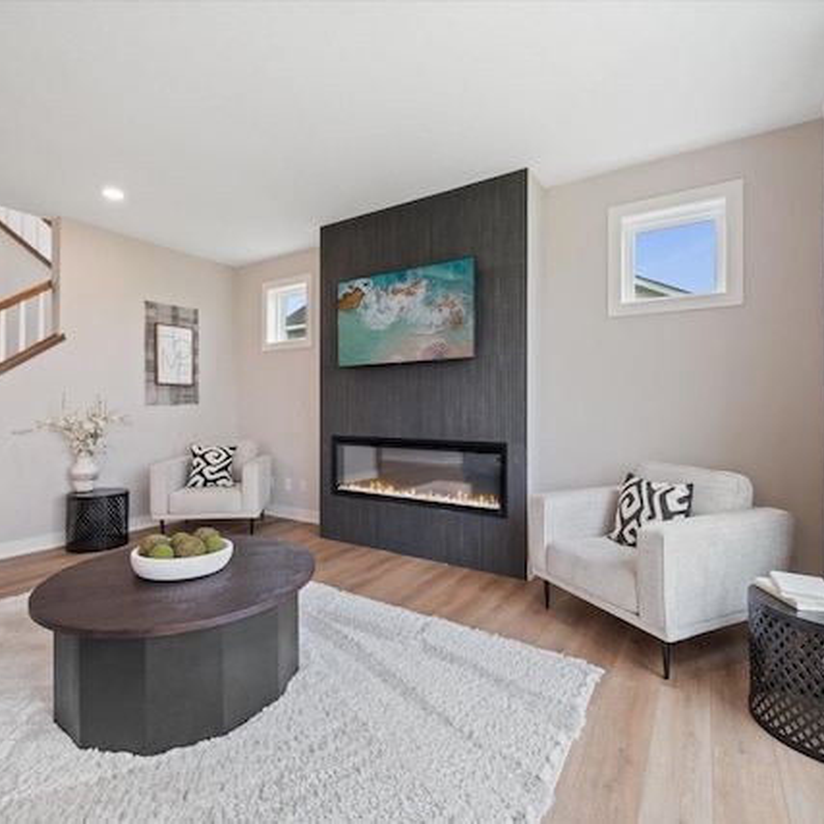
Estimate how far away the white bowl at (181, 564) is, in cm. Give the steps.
Edges: (129, 563), (234, 551)
True size ≈ 38.1 cm
Size in pixels = √((234 − 129)² + (563 − 551)²) = 106 px
Focal length ≈ 470 px
Distance from the camera = focal length × true size / size in pixels = 470 × 38.1 / 106 = 168.9 cm
